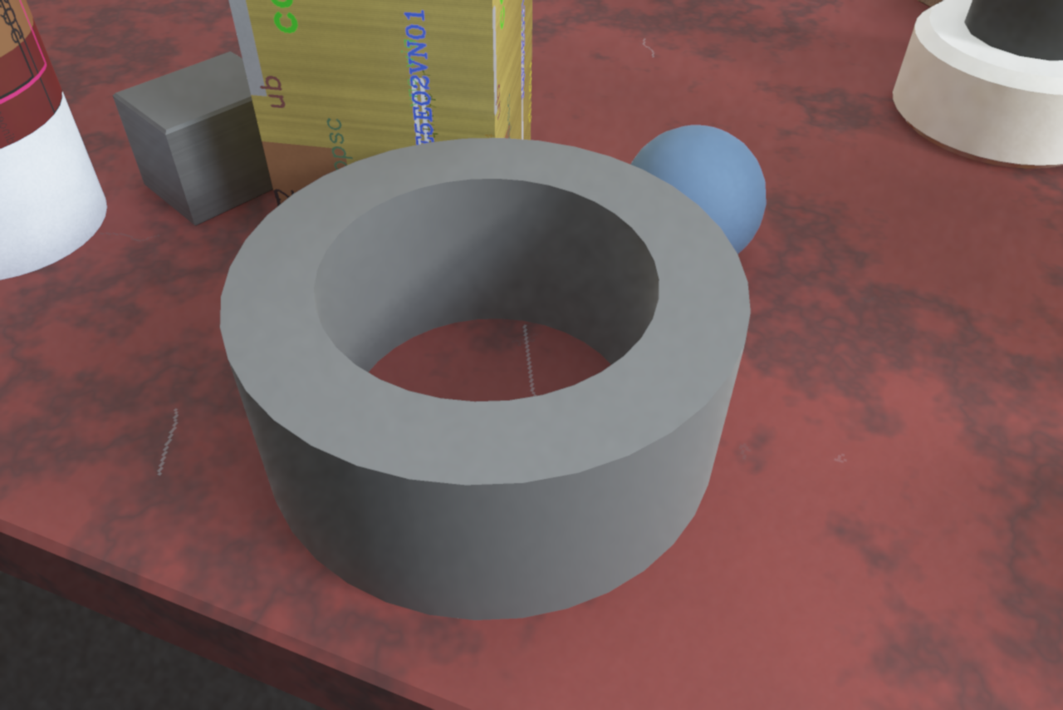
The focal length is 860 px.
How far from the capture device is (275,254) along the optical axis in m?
0.195

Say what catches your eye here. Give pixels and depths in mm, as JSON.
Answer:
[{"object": "block", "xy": [198, 137], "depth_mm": 265}]

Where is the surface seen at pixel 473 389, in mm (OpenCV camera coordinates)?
(-16, 9, 232)

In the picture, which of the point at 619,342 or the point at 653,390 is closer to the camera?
the point at 653,390

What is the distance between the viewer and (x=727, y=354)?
17.4cm

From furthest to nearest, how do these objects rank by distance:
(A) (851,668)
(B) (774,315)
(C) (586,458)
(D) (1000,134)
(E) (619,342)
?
(D) (1000,134), (B) (774,315), (E) (619,342), (A) (851,668), (C) (586,458)

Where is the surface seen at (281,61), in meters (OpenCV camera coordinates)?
(-0.067, -0.079, 0.231)

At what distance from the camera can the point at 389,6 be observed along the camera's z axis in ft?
0.707

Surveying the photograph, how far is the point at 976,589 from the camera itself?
0.191 m

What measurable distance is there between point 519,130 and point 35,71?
0.142 meters

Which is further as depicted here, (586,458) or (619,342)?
(619,342)

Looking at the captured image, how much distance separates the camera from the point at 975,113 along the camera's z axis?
0.994ft

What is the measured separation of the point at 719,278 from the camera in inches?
7.52

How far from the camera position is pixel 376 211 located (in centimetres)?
21.0

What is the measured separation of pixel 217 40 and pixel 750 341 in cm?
27.4

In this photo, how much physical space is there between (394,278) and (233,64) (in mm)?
116

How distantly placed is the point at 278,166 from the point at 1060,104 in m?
0.258

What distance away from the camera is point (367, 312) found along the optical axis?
22.5cm
